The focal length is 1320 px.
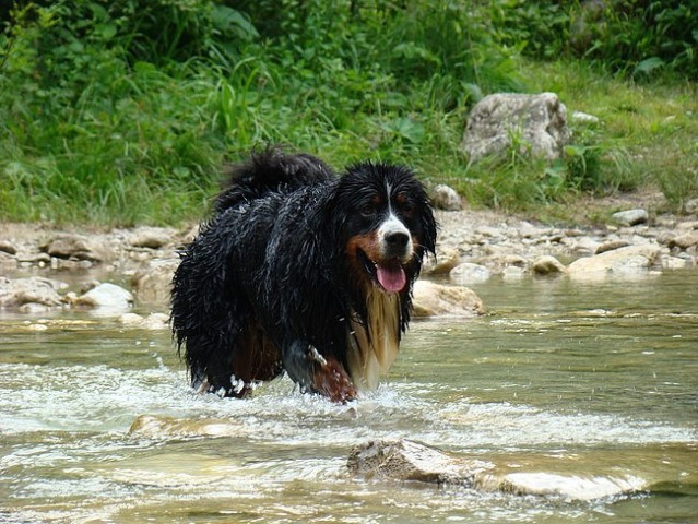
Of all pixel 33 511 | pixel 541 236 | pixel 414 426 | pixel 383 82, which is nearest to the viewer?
pixel 33 511

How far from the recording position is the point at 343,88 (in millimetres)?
14742

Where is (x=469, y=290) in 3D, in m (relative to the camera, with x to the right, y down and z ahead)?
(0.75, 0.18, 8.23)

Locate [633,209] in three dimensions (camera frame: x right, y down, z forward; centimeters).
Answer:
(288, -54, 1333)

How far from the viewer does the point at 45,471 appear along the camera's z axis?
3.93m

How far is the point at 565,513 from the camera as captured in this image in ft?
10.6

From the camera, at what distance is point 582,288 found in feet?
30.6

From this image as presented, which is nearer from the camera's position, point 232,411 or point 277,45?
point 232,411

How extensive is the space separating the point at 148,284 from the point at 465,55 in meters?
7.03

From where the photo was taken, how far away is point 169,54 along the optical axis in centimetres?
1473

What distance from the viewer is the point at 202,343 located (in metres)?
5.80

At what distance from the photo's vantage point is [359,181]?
5.08 metres

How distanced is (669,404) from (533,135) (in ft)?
30.9

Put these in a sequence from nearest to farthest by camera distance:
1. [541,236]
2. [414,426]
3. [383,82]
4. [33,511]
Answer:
[33,511] → [414,426] → [541,236] → [383,82]

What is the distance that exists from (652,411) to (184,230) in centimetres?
784

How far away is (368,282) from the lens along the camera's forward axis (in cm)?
523

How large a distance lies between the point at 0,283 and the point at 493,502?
6806 mm

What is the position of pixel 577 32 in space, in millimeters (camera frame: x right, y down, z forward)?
(3241, -3265, 18688)

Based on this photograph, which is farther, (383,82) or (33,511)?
(383,82)

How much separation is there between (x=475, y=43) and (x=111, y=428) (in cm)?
1159

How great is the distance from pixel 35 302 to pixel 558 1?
12.5 metres

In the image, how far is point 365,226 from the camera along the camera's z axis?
5082mm
